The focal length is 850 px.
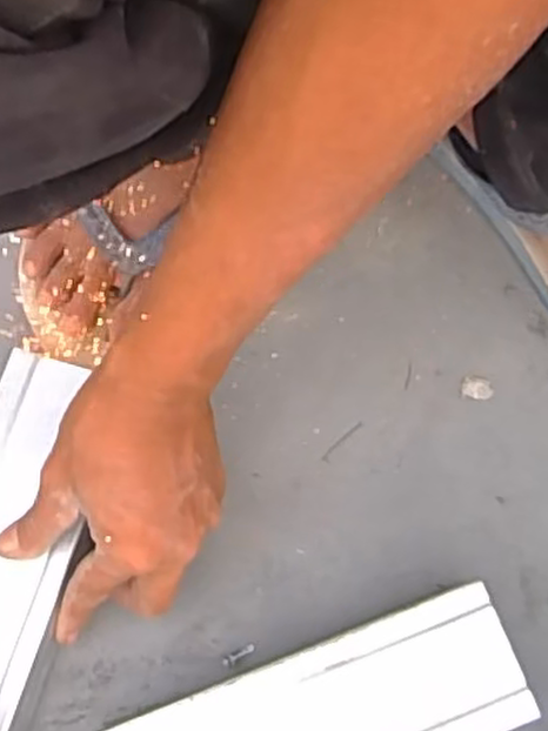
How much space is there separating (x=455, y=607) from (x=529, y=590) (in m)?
0.055

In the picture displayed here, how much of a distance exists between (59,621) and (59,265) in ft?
0.679

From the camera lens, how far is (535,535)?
0.479 meters

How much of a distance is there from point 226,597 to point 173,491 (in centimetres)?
9.7

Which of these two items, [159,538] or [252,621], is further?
[252,621]

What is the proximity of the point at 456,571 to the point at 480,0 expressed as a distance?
308 millimetres

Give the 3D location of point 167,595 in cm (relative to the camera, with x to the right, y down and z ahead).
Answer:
(-5.6, 12.1, 43.9)

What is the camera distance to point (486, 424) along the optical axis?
501 millimetres

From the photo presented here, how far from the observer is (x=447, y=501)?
1.589ft

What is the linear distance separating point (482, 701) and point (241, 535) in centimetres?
15.8

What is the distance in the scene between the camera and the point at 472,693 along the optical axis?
428mm

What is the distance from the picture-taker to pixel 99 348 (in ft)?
1.658

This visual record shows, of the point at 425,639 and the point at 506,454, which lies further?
the point at 506,454

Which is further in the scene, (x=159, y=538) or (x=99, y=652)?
(x=99, y=652)

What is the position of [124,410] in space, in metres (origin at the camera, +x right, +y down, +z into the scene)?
(-0.068, 0.021, 0.387)

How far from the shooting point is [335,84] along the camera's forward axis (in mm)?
282

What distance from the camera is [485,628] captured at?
43.6cm

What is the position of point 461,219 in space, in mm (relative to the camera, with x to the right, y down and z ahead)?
(117, -90, 547)

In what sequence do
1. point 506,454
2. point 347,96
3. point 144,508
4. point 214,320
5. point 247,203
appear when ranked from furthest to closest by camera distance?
point 506,454 → point 144,508 → point 214,320 → point 247,203 → point 347,96

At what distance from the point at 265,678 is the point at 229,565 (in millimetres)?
73

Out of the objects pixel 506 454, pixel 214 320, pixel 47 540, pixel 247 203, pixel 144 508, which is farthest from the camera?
pixel 506 454

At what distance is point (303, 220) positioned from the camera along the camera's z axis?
0.328 meters

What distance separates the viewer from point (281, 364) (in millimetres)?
514
